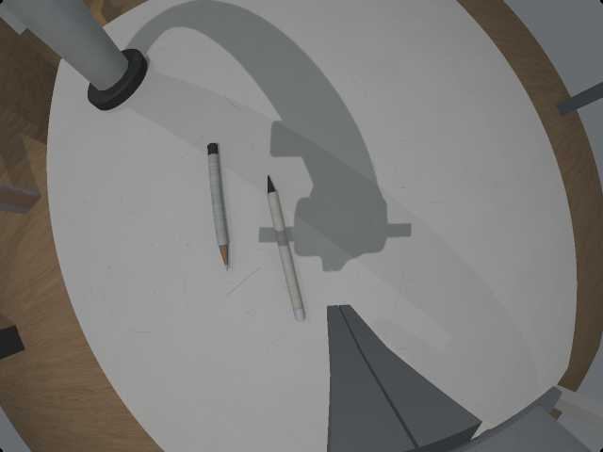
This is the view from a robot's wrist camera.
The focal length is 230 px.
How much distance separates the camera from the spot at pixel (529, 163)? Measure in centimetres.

24.7 centimetres.

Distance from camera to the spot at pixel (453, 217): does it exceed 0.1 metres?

Yep.

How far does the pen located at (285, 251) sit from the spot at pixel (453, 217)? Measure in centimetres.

18.8 centimetres.

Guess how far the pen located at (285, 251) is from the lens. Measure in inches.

7.6 inches.

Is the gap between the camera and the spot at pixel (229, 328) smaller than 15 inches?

Yep.

